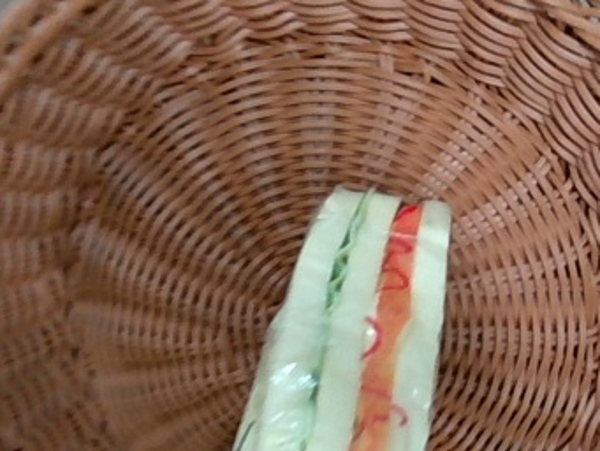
the sandwich at <342, 441> / the basket at <78, 210> distance	0.16 m.
camera depth of the sandwich at <342, 441>	0.19 m.
depth to the basket at <78, 210>	0.29 m.
direct distance pixel <43, 60>–pixel <125, 164>	0.05 m.
depth of pixel <270, 62>	0.27 m.
